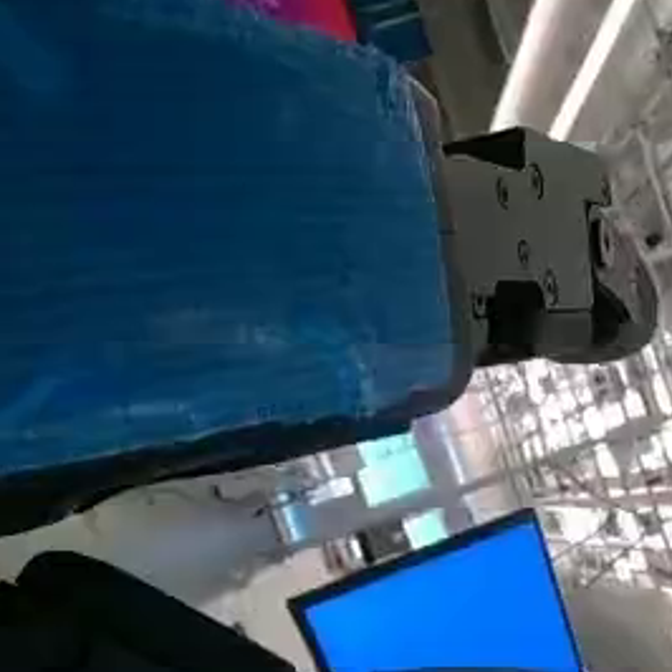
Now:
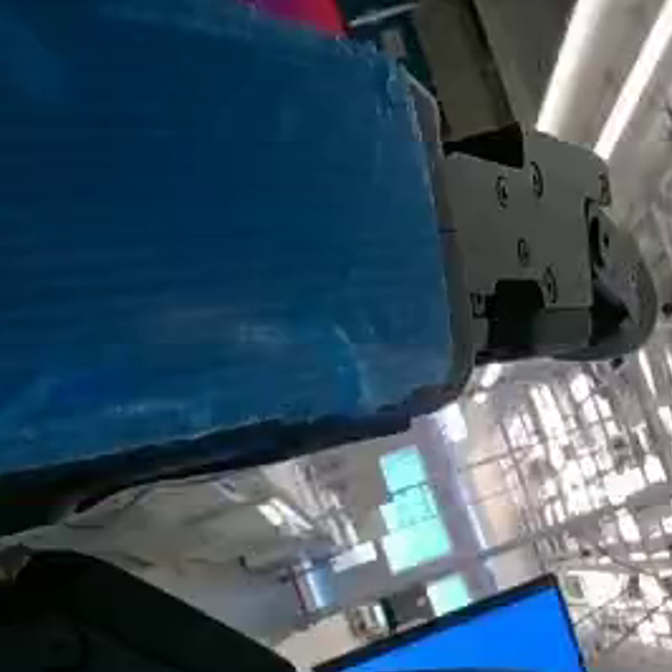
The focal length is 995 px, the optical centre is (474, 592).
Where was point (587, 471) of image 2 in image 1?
[566, 405]
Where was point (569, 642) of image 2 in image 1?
[548, 578]
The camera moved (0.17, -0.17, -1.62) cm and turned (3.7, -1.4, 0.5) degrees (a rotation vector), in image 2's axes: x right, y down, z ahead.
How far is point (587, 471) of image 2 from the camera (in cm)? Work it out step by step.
Same point in image 1: (566, 405)
Lens distortion: small
With the camera's turn undone = (566, 405) rotated by (-3.7, 1.4, -0.5) degrees = (588, 470)
Parallax in x = 588 - 587 = 1 px, too small to triangulate
Depth by eye: about 632.2 cm
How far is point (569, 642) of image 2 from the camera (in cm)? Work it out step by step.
Same point in image 1: (548, 578)
Lens distortion: small
With the camera's turn undone = (548, 578) rotated by (-3.7, 1.4, -0.5) degrees = (573, 642)
Parallax in x = 573 - 569 = 4 px, too small to triangulate
Depth by eye: about 140.3 cm
